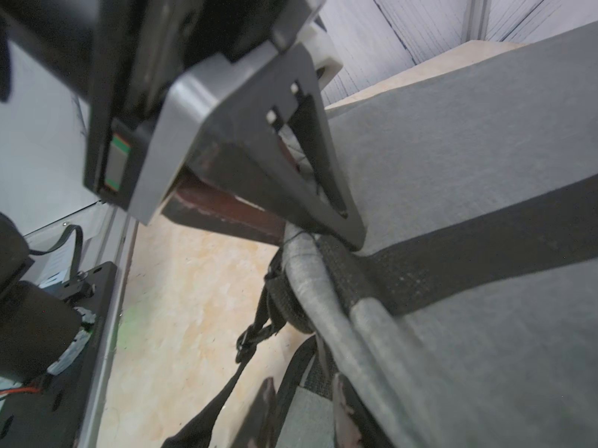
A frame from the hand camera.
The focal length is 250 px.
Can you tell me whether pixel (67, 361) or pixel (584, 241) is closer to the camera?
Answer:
Pixel (584, 241).
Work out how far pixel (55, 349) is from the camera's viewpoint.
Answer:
~206 millimeters.
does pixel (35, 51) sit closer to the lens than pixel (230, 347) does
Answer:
Yes.
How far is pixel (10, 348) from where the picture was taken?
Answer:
~191 millimeters.
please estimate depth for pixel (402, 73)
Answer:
~485 millimeters.
